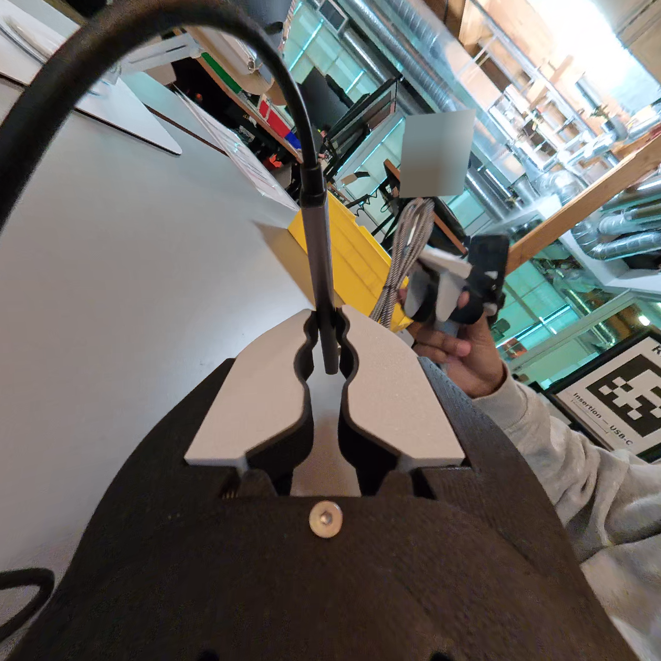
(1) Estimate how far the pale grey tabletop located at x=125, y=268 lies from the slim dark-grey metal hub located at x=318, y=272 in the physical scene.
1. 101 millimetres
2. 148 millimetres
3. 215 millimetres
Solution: 2
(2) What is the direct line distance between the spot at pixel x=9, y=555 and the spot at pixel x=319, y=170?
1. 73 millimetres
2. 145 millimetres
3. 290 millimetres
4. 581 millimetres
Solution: 2
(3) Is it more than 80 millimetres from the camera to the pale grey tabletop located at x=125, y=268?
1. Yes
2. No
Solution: 1
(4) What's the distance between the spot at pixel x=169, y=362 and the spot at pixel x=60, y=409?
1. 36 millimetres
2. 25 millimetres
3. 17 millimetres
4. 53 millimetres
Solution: 4
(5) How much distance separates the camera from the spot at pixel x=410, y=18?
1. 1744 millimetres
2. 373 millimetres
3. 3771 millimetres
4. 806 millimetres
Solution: 3
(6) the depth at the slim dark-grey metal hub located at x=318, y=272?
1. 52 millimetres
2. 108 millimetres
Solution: 2
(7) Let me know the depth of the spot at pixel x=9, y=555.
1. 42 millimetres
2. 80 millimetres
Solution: 2
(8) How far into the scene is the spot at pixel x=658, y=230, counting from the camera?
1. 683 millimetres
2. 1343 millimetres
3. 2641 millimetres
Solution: 3
